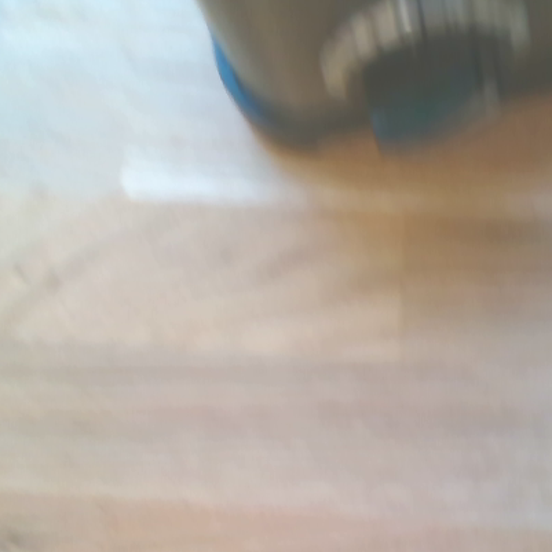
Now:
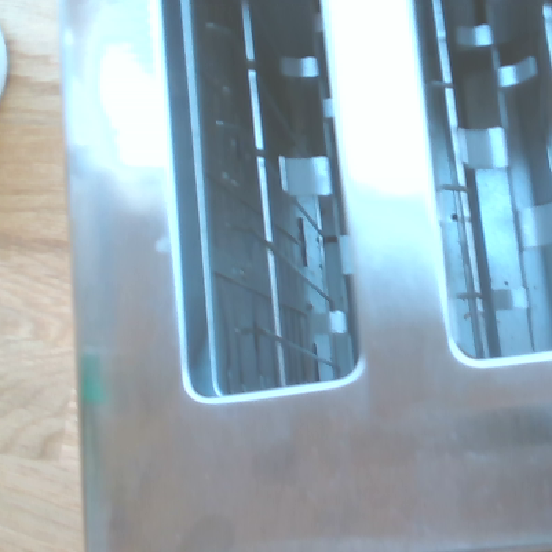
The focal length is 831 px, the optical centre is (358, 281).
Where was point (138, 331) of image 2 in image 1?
out of view
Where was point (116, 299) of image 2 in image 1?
out of view
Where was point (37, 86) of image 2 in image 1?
out of view
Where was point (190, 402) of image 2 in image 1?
out of view
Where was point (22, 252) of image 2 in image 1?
out of view
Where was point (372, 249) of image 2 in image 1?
out of view
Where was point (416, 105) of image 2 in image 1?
out of view
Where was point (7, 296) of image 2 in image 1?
out of view
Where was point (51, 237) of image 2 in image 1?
out of view
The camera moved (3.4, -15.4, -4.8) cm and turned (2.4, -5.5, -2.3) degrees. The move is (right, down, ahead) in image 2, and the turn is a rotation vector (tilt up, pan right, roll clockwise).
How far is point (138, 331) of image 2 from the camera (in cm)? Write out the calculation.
Match in image 1: out of view, so can't triangulate
Depth: about 18.3 cm
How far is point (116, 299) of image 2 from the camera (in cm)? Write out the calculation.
Match in image 1: out of view, so can't triangulate
Depth: about 18.6 cm
